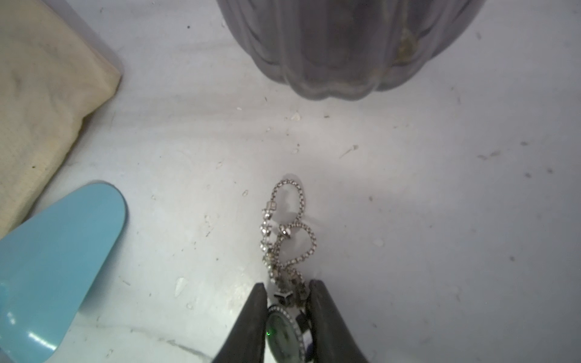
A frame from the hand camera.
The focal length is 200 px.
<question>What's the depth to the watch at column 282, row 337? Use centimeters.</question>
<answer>Estimated at 8.0 cm.</answer>
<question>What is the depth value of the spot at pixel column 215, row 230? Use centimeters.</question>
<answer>The camera is 11.1 cm from the spot at pixel column 215, row 230.</answer>
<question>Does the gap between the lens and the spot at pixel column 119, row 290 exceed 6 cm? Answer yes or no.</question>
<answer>Yes.</answer>
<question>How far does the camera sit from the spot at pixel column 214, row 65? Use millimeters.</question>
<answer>Maybe 117 mm.</answer>
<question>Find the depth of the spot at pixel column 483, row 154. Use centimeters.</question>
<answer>The depth is 8.7 cm.</answer>
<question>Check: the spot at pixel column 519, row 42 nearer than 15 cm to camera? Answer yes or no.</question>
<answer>Yes.</answer>
